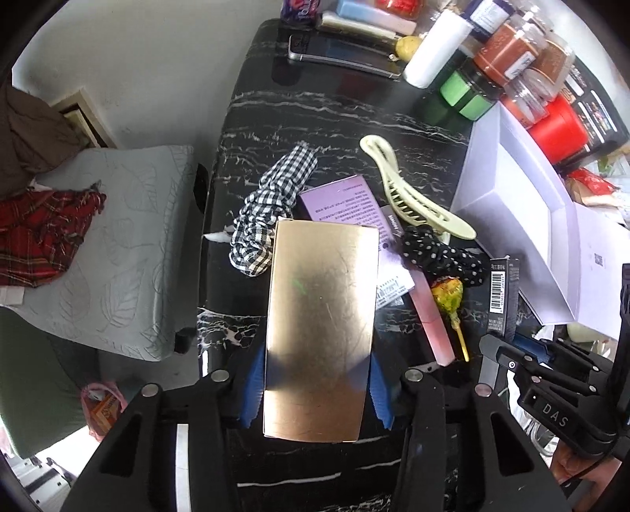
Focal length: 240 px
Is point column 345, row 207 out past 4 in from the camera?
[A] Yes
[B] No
A
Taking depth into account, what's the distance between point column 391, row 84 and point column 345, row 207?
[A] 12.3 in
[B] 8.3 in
B
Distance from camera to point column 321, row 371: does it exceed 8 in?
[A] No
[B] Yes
A
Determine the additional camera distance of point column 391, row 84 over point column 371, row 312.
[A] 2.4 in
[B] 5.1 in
B
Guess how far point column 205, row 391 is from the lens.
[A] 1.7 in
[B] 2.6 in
B
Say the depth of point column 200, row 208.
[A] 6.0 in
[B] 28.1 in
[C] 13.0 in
B
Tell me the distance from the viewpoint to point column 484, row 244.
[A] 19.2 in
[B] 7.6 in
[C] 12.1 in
B
